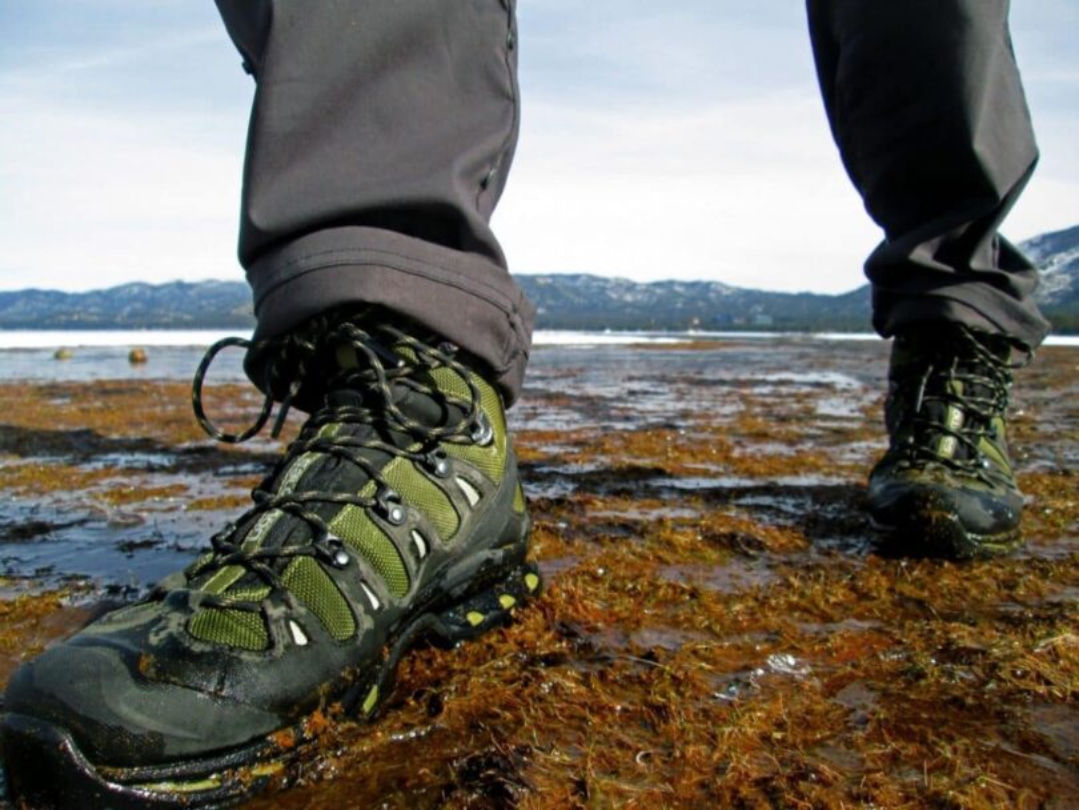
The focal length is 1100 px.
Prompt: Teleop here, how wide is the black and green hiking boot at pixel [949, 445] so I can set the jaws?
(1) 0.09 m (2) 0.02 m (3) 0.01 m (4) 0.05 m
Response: (1) 0.09 m

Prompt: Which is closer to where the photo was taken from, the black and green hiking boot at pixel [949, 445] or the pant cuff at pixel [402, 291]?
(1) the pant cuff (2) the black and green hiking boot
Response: (1) the pant cuff

